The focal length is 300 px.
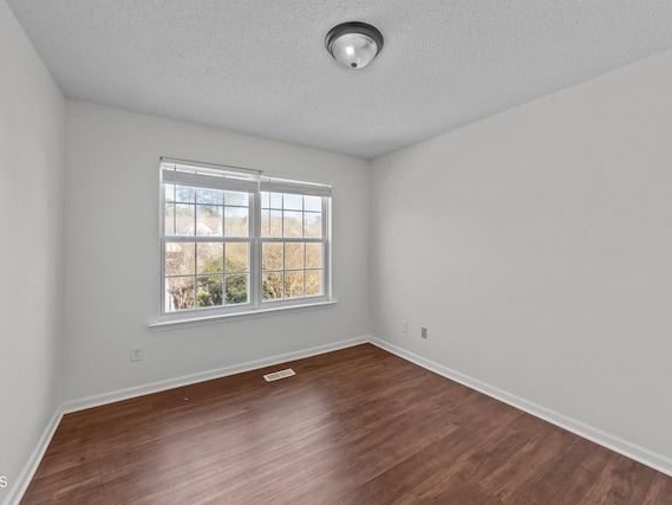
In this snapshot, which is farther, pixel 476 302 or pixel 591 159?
pixel 476 302

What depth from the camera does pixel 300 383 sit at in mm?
2950

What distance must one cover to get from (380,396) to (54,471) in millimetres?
2228

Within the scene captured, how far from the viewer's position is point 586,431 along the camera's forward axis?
211 cm

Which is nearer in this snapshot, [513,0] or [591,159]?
[513,0]

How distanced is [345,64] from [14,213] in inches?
78.0

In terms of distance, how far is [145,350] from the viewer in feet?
9.23

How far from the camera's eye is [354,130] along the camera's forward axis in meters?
3.15

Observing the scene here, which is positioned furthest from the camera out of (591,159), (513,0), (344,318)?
(344,318)

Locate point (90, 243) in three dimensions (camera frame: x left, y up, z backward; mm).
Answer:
(2043, 77, -2605)

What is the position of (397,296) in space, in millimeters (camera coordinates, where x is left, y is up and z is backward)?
(-776, -551, -3788)

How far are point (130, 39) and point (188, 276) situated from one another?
6.43 ft

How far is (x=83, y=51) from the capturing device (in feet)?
6.30

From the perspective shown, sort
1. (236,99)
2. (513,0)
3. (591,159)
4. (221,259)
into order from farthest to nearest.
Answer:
(221,259) → (236,99) → (591,159) → (513,0)

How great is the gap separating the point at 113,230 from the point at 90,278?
44cm

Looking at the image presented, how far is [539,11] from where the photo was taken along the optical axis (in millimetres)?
1514

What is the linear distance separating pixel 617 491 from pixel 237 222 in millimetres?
3529

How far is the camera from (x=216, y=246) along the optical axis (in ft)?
10.6

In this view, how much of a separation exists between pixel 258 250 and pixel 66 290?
1.61m

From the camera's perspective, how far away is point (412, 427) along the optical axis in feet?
7.36

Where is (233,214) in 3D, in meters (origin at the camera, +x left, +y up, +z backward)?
(1.10, 0.40, -3.31)

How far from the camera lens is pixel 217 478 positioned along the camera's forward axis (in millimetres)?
1775
